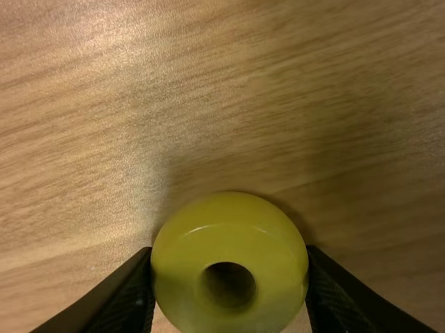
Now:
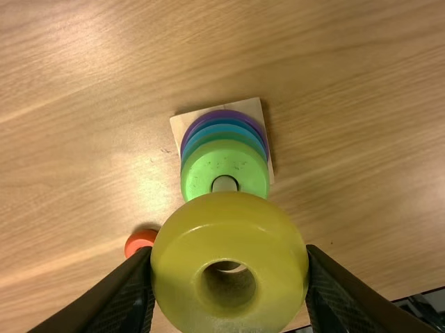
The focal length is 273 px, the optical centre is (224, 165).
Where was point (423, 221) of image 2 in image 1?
out of view
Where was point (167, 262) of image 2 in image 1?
moved
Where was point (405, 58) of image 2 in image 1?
out of view
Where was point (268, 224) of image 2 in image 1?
moved
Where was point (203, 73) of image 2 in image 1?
out of view
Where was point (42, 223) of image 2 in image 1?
out of view
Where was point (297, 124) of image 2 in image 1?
out of view
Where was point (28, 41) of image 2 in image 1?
[187, 33]
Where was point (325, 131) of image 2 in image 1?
out of view
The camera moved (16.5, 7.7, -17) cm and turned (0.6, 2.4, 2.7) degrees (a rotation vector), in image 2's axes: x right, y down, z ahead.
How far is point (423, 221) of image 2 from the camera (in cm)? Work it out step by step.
Same point in image 1: out of view, so can't triangulate
Depth by eye: about 29.7 cm
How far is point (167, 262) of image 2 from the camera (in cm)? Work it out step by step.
Same point in image 1: it moved, so can't triangulate
Depth by eye: about 7.8 cm
